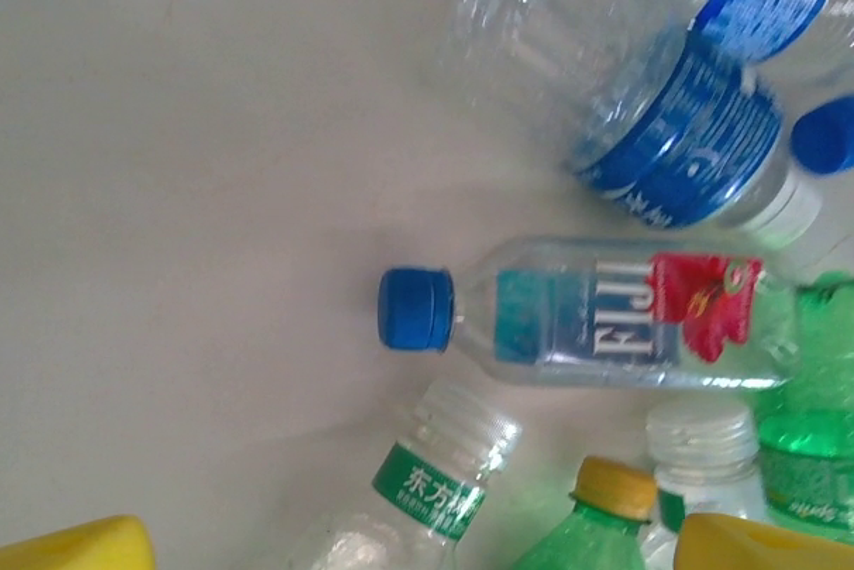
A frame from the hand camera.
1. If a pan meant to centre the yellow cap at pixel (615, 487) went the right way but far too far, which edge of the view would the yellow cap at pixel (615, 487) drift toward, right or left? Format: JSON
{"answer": "left"}
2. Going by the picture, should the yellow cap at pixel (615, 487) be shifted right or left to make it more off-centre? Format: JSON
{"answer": "right"}
